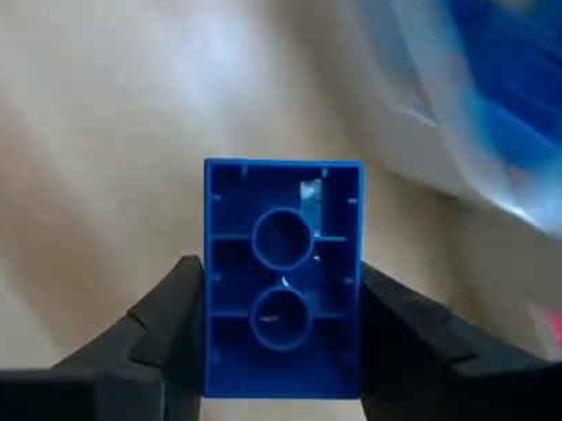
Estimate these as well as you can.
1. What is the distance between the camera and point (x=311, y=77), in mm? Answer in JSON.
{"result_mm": 188}
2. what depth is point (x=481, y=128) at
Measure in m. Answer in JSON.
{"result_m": 0.130}
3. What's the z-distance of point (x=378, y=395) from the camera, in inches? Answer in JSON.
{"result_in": 3.4}
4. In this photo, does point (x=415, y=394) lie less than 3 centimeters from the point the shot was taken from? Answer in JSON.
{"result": false}
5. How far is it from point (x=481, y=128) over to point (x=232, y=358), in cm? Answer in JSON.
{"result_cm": 9.3}
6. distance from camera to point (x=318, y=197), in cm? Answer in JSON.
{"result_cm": 9.4}
